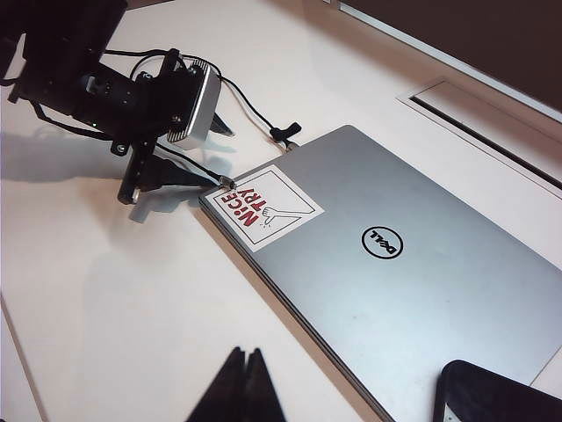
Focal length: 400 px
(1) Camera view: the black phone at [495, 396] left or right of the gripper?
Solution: Right.
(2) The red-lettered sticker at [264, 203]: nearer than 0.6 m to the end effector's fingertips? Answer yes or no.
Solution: Yes.
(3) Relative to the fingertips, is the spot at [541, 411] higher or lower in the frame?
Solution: Lower.
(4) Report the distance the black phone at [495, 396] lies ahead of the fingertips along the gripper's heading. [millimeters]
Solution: 117 mm.
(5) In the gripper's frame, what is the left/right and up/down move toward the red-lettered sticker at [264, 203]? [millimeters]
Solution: Left: 20 mm, down: 132 mm.
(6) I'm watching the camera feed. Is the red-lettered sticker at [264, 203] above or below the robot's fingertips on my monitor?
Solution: Above.
